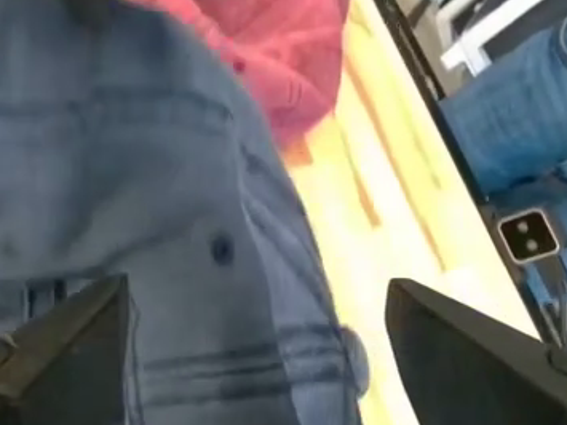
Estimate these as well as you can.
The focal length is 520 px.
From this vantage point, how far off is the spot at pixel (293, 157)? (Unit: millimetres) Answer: About 419 millimetres
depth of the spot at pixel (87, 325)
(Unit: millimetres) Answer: About 76 millimetres
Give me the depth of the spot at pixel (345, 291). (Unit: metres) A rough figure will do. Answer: About 0.40 metres
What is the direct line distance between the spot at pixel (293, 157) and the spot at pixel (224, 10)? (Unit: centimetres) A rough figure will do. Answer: About 13 centimetres
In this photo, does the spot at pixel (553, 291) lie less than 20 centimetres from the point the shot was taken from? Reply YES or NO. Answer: NO
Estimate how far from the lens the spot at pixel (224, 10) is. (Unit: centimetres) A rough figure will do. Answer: About 41 centimetres
